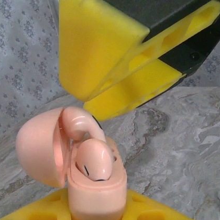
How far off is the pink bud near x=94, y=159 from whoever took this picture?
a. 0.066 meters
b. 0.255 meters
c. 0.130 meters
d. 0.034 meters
a. 0.066 meters
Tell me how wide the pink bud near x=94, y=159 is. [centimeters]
1.3 centimeters
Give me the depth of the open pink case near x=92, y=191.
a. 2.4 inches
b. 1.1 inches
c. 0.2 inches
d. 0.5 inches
a. 2.4 inches
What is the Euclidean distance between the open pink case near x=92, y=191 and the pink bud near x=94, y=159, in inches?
0.4 inches
